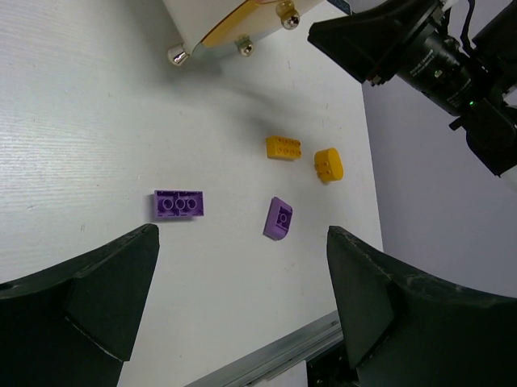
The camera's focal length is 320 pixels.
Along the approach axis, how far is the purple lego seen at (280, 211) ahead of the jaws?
22.1 cm
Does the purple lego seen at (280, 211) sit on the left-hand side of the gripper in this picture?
no
